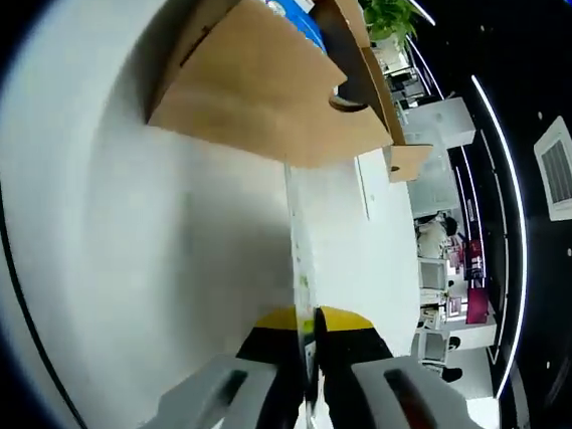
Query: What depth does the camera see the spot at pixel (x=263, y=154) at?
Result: Roughly 16.6 centimetres.
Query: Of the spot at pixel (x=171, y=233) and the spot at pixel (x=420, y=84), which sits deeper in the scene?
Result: The spot at pixel (x=420, y=84).
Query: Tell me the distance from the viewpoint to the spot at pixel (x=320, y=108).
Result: Roughly 9.9 centimetres.
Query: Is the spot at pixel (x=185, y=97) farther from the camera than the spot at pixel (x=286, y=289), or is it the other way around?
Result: The spot at pixel (x=286, y=289).
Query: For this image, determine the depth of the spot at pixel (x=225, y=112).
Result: Roughly 10.0 centimetres.
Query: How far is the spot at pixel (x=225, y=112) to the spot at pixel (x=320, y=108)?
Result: Roughly 5.0 centimetres.
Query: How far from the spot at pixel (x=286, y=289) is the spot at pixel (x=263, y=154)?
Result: Roughly 11.1 centimetres.
